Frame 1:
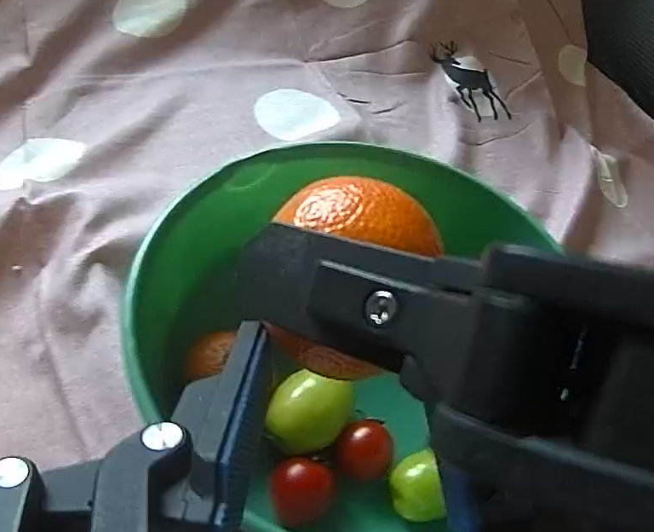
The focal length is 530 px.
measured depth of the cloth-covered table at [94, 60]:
0.380 m
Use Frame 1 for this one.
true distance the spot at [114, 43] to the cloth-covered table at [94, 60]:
0.026 m
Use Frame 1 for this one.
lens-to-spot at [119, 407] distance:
0.205 m
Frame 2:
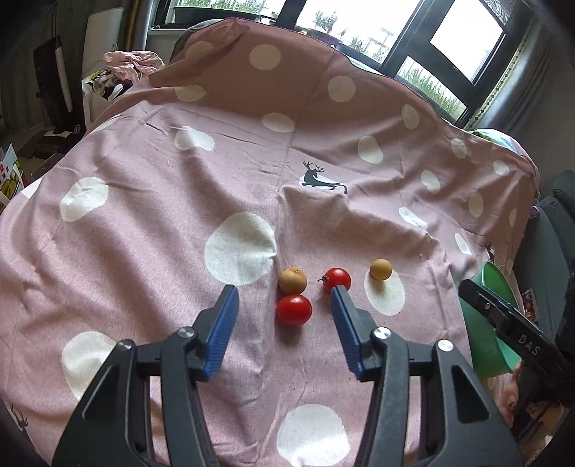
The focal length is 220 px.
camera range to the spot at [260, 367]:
0.128 m
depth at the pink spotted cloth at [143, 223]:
0.184 m
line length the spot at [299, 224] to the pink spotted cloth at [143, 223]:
0.167 m
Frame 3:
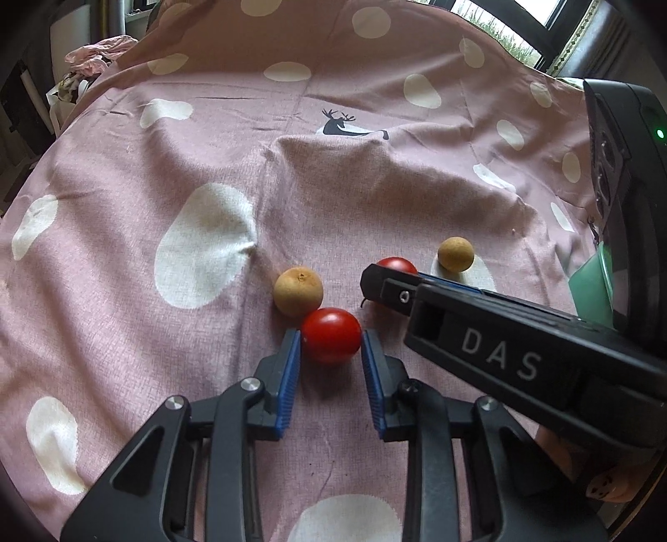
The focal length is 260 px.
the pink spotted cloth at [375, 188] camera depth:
0.175 m
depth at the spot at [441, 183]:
0.188 m
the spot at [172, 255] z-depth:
0.120 m
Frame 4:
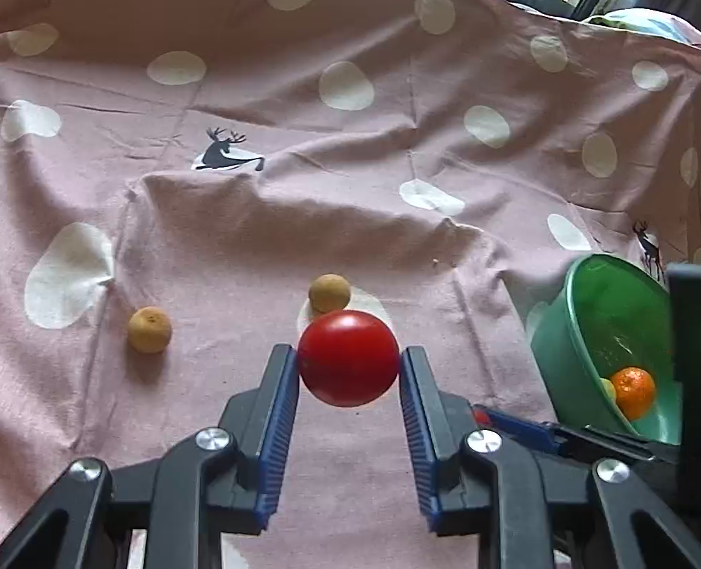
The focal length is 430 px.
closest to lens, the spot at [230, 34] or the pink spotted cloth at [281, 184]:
the pink spotted cloth at [281, 184]
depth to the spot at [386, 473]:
0.231 m
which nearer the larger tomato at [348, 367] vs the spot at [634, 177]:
the larger tomato at [348, 367]
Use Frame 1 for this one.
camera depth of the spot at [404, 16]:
0.476 m
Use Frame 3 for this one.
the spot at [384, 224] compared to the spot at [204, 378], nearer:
the spot at [204, 378]
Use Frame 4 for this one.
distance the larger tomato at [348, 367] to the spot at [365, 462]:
0.146 m
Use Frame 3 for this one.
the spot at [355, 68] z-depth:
0.291 m
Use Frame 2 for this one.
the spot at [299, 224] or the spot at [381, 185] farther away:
the spot at [381, 185]
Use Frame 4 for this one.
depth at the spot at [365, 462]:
0.233 m
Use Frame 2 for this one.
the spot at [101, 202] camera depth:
0.171 m
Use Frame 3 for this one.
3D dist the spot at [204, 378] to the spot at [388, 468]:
0.105 m
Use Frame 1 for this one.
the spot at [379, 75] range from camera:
0.466 m
